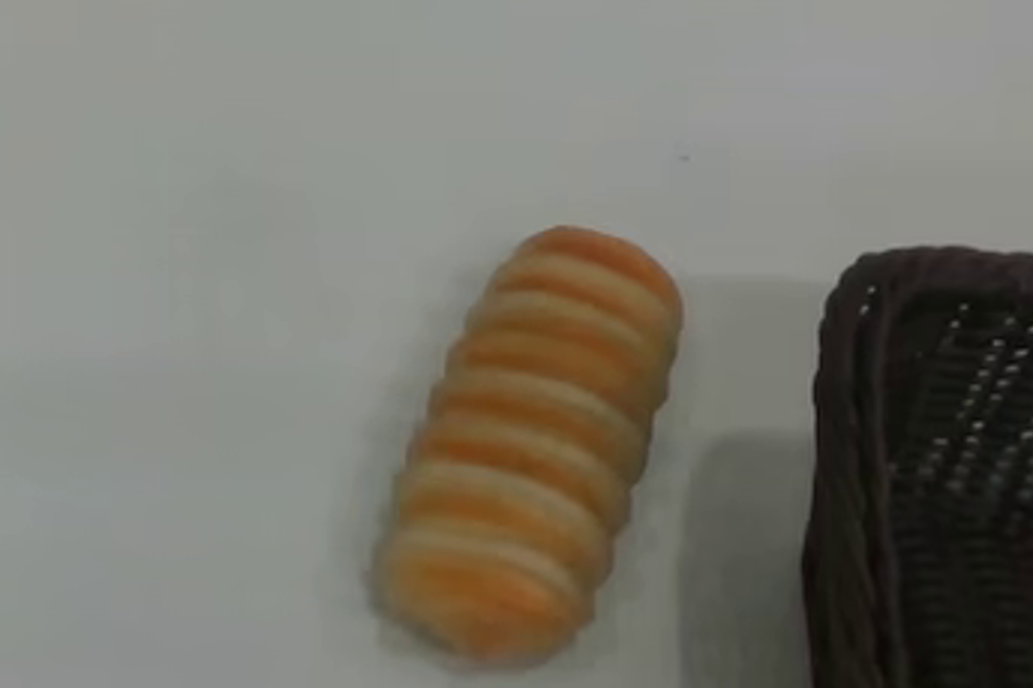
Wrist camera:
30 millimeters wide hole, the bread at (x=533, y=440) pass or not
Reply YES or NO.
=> NO
